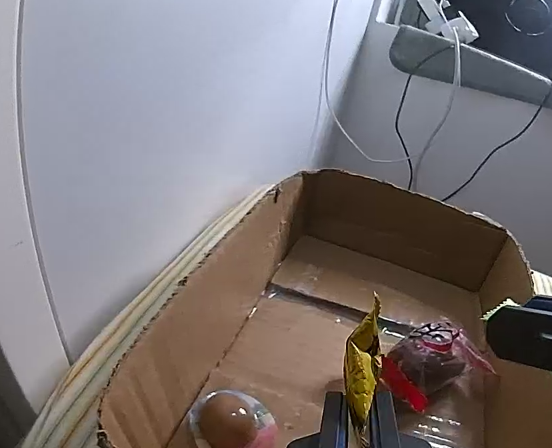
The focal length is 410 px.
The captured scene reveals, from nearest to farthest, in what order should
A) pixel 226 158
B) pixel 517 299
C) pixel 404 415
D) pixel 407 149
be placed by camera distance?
pixel 404 415
pixel 517 299
pixel 226 158
pixel 407 149

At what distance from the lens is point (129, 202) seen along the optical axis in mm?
234

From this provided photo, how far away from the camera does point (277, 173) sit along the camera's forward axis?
19.27 inches

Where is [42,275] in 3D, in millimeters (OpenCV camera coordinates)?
(-112, 18, 171)

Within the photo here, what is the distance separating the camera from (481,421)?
187mm

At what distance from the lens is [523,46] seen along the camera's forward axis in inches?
45.56

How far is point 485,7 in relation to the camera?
3.781ft

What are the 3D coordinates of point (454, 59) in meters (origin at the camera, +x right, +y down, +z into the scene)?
(0.269, -0.278, 0.581)

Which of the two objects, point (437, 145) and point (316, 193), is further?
point (437, 145)

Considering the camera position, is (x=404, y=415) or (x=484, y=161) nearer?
(x=404, y=415)

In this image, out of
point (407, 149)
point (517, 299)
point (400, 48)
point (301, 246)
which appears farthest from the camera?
point (407, 149)

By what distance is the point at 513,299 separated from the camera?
0.229 meters

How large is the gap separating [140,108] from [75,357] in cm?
14.1

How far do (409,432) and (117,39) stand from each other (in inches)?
9.58

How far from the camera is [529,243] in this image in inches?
25.55

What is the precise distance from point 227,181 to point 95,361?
7.94 inches

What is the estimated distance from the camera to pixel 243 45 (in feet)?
0.973

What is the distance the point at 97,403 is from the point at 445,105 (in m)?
0.640

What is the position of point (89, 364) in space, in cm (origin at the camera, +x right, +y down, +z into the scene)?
(-10.6, 7.1, 20.1)

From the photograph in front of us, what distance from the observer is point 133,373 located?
13.6 centimetres

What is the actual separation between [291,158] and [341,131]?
0.228m

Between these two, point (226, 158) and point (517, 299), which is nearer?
point (517, 299)

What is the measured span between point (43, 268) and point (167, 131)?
114mm
